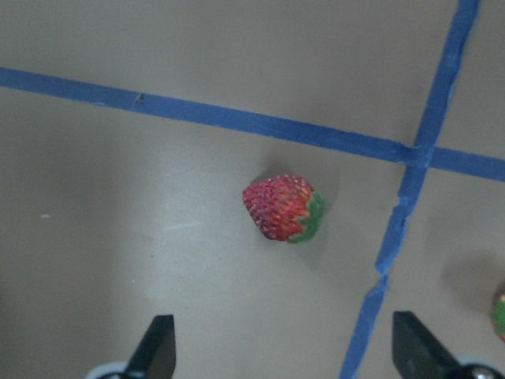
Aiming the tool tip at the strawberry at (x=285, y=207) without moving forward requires 0.1 inches right and 2.0 inches up.
